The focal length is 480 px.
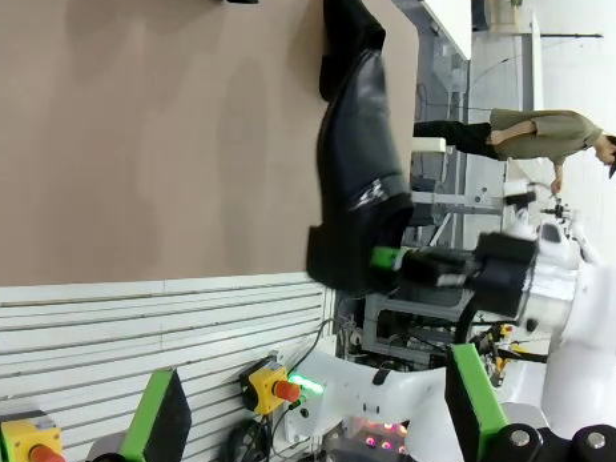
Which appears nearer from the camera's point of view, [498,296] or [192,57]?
[498,296]

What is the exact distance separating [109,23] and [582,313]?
580mm

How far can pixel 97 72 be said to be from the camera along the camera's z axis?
0.442 meters

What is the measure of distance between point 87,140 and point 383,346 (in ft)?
8.446

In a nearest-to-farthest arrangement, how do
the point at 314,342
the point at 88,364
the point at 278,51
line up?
the point at 88,364, the point at 278,51, the point at 314,342

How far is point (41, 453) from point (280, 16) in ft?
2.221

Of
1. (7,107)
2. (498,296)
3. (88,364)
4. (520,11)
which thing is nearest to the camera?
(7,107)

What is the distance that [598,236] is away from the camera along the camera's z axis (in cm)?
371.9

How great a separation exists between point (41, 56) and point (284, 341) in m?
0.752

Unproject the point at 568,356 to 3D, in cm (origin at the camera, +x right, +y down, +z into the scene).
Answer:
(29.0, 13.9, 47.3)

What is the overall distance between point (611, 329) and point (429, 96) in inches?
152.23

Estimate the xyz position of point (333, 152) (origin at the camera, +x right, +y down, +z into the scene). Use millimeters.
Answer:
(26, -82, 498)

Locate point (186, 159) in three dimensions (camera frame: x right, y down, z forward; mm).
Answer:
(-144, -86, 561)

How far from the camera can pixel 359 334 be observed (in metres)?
2.850

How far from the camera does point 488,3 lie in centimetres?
426.3

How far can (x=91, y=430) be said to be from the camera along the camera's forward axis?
2.013 feet

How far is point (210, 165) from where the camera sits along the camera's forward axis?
1.950ft

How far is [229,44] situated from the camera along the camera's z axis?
23.47 inches

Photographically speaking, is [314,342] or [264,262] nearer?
[264,262]

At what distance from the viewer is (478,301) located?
505mm

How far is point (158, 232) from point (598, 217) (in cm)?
418.9

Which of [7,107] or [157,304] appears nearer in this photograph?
[7,107]

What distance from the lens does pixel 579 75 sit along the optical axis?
3825 millimetres
